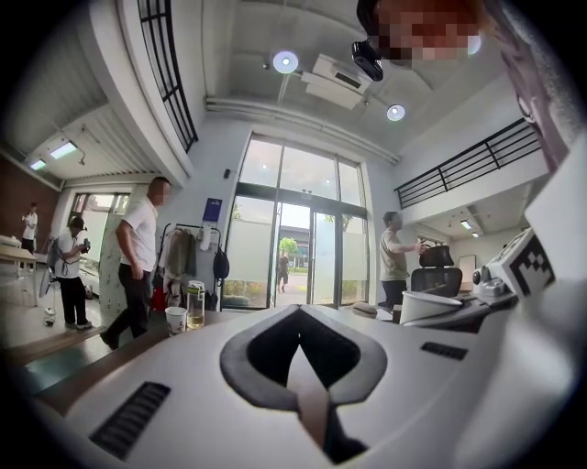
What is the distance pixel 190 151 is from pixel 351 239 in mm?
4283

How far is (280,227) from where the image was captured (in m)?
2.876

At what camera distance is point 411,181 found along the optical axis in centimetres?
316.9

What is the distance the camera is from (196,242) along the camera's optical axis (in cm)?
204.8

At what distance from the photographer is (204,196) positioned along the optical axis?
2295 millimetres

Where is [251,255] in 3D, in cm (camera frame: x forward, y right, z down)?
(262.8, -84.9, 39.3)

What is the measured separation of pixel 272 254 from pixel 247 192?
1.422 metres

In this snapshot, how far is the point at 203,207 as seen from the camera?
7.382ft

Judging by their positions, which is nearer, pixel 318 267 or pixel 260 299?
pixel 260 299

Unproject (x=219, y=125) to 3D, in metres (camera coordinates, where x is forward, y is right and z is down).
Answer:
(2.642, -1.864, -2.711)

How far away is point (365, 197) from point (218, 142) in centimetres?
400.6

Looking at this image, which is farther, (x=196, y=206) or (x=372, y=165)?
(x=372, y=165)

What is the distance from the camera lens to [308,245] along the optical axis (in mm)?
2963

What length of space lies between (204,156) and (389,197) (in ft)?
16.098

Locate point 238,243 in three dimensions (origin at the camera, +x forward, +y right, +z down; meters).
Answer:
(2.606, -1.104, 0.160)

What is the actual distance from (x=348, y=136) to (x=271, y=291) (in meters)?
4.409

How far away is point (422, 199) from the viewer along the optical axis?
2.929m

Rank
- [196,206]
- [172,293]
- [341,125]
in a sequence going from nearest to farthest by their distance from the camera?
[172,293] → [196,206] → [341,125]

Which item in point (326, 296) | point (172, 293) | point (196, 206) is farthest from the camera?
point (326, 296)

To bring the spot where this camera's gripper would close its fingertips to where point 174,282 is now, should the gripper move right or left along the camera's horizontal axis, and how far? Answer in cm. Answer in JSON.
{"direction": "left", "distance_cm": 181.2}

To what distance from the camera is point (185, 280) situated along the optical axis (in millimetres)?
1874

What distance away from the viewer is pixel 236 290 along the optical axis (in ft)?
7.996

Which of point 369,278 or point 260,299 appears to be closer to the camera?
point 260,299

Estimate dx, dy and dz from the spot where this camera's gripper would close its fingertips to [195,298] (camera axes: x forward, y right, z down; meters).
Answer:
(0.303, -0.368, 0.176)

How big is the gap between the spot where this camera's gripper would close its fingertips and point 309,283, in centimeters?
286.0

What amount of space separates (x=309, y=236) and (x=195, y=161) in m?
2.954

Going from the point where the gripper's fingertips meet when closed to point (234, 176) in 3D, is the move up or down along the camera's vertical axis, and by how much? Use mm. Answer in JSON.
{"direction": "up", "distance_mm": 1248}
